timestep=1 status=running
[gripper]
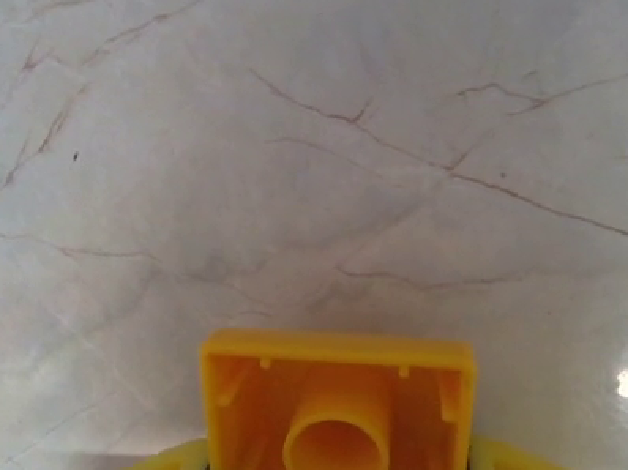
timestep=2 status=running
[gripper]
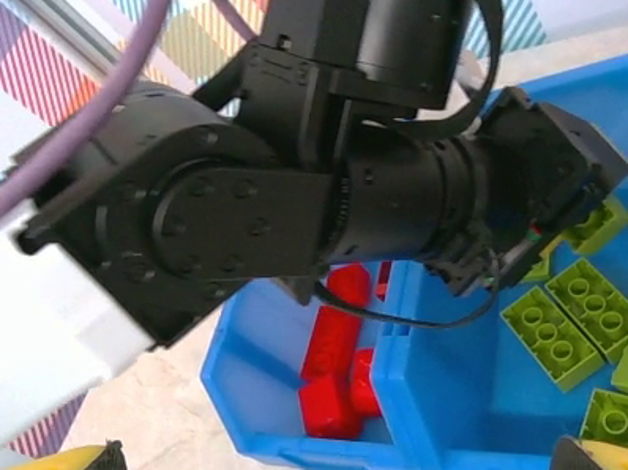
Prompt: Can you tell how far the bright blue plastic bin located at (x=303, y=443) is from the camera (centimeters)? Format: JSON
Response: {"result_cm": 41.6}

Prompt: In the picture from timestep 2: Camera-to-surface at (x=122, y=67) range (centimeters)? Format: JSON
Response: {"result_cm": 17.1}

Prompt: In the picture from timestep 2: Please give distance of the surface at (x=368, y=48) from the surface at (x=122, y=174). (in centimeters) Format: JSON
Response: {"result_cm": 8.9}

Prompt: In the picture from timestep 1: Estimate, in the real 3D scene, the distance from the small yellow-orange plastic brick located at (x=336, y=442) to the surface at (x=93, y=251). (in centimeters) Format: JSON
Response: {"result_cm": 4.9}

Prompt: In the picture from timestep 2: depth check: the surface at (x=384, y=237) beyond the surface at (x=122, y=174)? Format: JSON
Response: {"result": true}

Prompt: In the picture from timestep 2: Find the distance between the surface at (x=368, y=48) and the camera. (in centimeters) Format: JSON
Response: {"result_cm": 20.2}

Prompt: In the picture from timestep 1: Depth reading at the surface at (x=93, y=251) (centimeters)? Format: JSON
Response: {"result_cm": 9.9}

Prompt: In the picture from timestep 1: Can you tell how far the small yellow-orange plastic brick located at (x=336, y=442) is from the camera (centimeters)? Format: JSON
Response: {"result_cm": 8.0}

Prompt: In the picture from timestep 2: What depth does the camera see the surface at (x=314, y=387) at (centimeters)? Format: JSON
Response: {"result_cm": 46.2}

